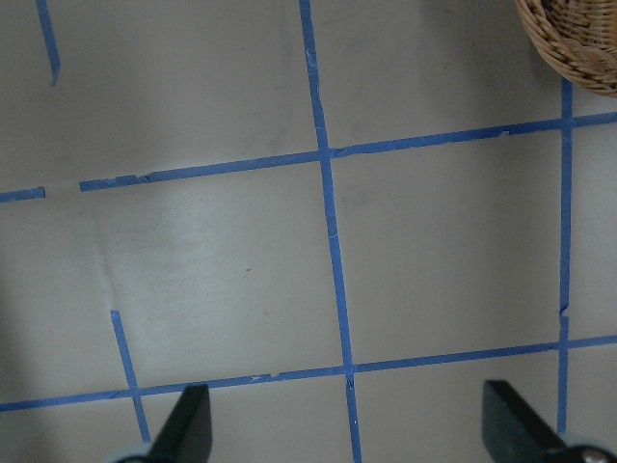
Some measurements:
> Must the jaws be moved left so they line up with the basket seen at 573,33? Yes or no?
No
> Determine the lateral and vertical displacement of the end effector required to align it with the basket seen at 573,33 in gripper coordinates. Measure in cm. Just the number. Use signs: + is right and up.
(22.2, 20.7)
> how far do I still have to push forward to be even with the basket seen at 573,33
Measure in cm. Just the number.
26.4
